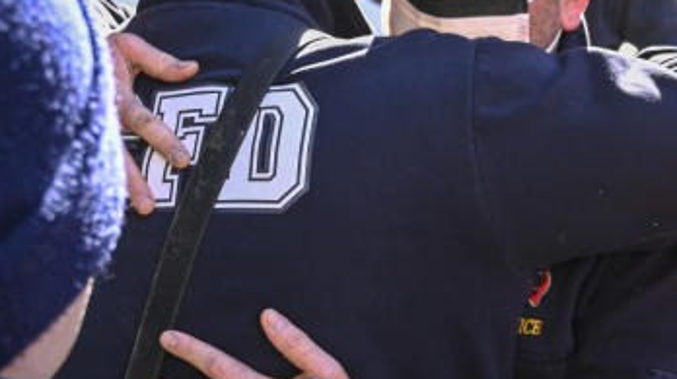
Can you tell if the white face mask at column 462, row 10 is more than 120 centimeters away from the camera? Yes
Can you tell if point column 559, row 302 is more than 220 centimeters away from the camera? No
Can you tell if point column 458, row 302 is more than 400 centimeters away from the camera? No
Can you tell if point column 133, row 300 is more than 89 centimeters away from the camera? Yes
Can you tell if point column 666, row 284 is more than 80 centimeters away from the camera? Yes
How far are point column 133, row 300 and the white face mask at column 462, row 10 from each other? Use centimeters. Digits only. 54.6
